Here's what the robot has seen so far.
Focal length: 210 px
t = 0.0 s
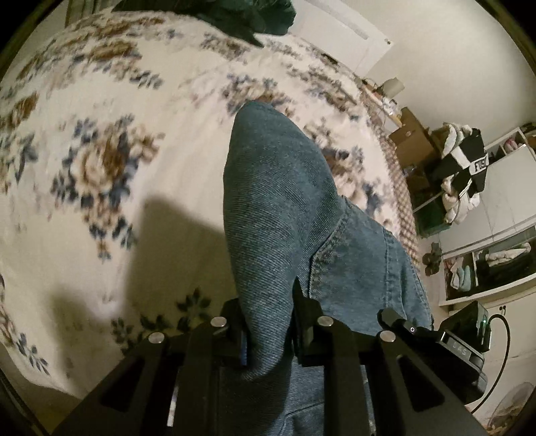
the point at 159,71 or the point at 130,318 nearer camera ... The point at 130,318.
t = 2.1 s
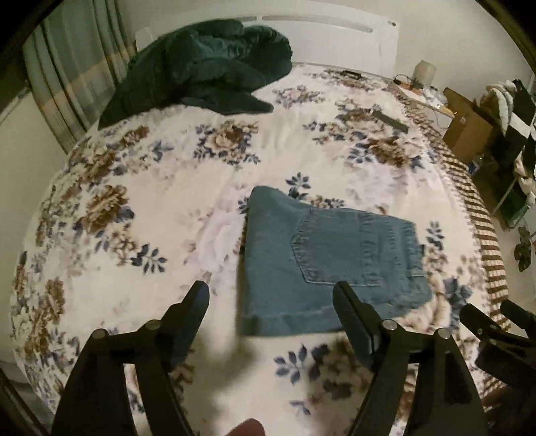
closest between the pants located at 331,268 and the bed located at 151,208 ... The pants.
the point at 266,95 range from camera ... 66.3 centimetres.
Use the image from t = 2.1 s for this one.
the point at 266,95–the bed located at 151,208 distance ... 59.4 centimetres.
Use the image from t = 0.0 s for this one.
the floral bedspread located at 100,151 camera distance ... 22.3 centimetres.
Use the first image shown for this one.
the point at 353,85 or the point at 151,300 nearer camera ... The point at 151,300.
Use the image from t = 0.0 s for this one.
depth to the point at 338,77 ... 83.6 centimetres.
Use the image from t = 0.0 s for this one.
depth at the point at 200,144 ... 30.9 centimetres.
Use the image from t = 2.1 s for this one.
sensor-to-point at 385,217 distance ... 35.3 centimetres.
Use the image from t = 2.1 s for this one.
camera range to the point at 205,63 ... 58.6 centimetres.
